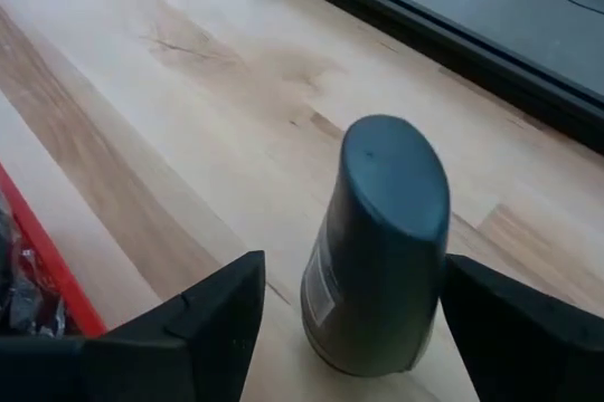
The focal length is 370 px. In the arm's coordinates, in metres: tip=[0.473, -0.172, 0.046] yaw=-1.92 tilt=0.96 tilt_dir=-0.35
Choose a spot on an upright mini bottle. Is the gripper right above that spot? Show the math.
Upright mini bottle: at (376, 246)
Where the gripper would land: (351, 264)
Gap right in the image ≈ 0.002 m
Gap up in the image ≈ -0.012 m (as if seen from straight overhead; perspective puts the point's pixel above the landing spot)
Image right, in the arm's axes = (cos(yaw), sin(yaw)) = (cos(-1.92), sin(-1.92)) = (-0.342, -0.940)
Image up, in the arm's axes = (-sin(yaw), cos(yaw)) = (0.940, -0.342)
Move = gap right * image right + gap up * image up = 0.002 * (-0.342, -0.940) + (-0.012) * (0.940, -0.342) = (-0.012, 0.002) m
Goal = tip + move = (0.473, -0.172) + (-0.012, 0.002) = (0.461, -0.170) m
Distance to move = sqrt((-0.012)^2 + 0.002^2) = 0.012 m
Lined up (within 0.02 m)? 0.012 < 0.02, so yes
